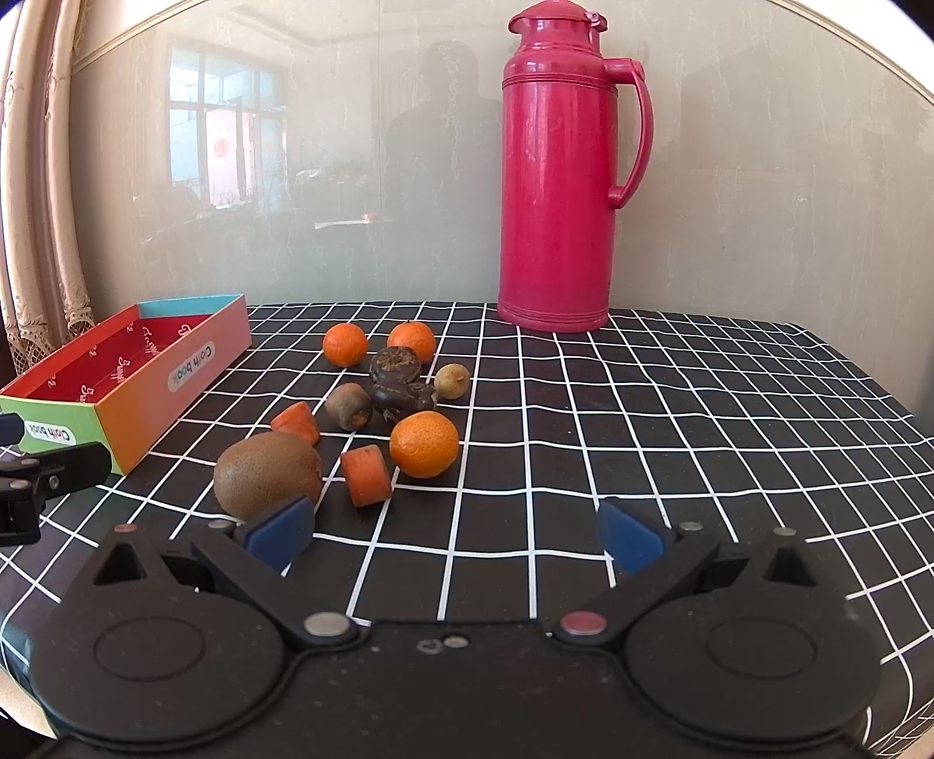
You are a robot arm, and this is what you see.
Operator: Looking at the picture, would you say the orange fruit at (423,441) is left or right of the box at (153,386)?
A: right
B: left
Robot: A: right
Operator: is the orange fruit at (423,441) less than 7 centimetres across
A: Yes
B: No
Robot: A: Yes
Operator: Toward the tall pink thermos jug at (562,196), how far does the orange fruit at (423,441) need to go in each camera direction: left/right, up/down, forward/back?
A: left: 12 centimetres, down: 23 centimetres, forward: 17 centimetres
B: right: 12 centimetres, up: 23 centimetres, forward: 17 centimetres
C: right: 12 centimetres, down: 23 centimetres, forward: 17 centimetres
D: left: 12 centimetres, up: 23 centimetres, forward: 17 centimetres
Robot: B: right: 12 centimetres, up: 23 centimetres, forward: 17 centimetres
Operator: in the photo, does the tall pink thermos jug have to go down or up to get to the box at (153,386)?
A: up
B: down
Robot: B: down
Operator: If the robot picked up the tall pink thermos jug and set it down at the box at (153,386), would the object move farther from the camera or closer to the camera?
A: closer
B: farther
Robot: A: closer
